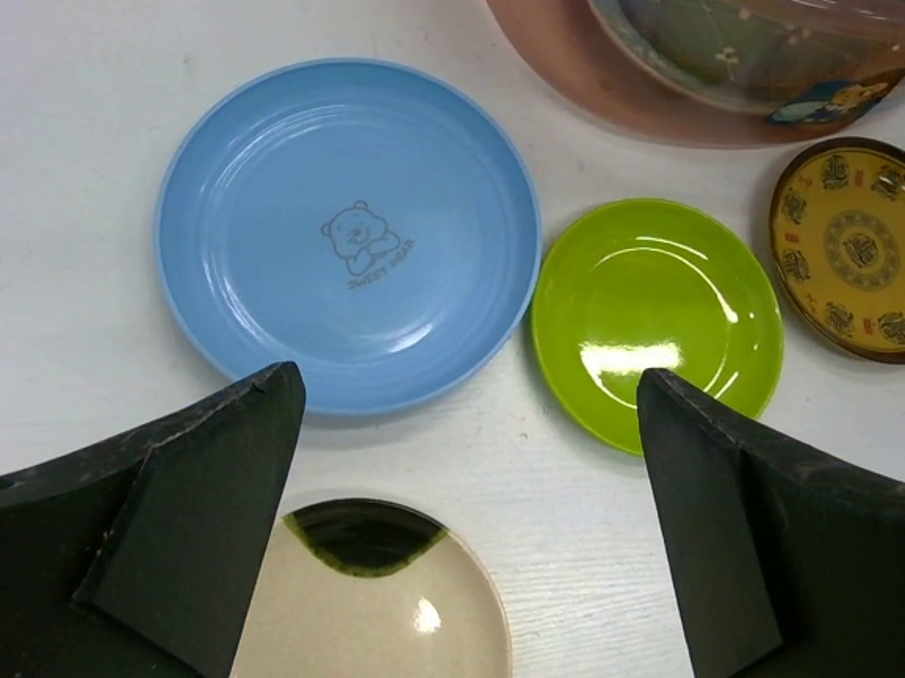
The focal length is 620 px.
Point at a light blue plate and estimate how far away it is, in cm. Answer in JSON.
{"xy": [349, 210], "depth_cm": 34.7}
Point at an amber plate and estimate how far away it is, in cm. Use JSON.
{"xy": [871, 235], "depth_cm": 40.1}
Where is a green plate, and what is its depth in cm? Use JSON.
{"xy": [649, 285], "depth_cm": 36.5}
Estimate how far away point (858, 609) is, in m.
0.061
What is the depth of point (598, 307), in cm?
35.7
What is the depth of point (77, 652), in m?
0.075
